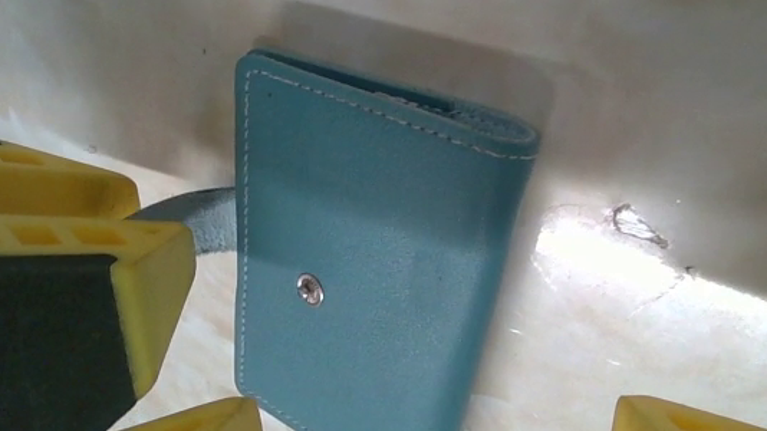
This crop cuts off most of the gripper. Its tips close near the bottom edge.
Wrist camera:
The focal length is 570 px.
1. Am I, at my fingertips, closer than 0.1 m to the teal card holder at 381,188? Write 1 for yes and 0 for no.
1
